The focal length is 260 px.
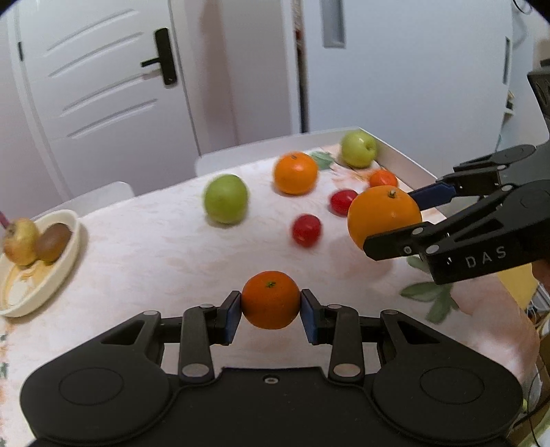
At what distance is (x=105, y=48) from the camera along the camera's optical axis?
695 millimetres

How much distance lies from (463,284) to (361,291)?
107 mm

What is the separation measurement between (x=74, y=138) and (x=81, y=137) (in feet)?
0.14

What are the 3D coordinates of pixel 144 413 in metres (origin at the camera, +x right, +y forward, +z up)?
(-0.028, 0.041, -0.039)

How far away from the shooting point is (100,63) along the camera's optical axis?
73.0cm

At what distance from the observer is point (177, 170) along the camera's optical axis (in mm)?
1207

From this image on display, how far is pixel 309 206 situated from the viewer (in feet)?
0.98

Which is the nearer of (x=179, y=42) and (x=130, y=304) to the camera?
(x=130, y=304)

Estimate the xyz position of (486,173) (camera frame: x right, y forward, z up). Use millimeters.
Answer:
(148, 127, 45)

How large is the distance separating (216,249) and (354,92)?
1.298 feet

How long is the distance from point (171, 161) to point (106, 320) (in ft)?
3.69

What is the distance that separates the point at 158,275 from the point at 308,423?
0.751 feet

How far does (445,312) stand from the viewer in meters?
0.18

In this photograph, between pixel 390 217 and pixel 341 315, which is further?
pixel 390 217

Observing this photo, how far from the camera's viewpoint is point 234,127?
3.796 feet

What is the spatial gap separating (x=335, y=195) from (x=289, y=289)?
0.17 m

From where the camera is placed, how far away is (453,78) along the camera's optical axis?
0.44 m

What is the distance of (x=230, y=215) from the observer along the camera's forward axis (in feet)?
0.88

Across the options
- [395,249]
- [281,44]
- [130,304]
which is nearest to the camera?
[395,249]

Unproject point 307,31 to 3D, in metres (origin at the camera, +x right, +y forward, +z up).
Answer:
(0.058, 0.321, 0.342)

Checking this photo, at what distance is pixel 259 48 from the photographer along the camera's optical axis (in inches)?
17.47

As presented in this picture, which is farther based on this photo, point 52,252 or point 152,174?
point 152,174

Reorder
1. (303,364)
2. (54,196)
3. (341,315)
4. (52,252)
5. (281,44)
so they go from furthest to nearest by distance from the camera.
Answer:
(54,196) > (281,44) > (52,252) > (303,364) > (341,315)
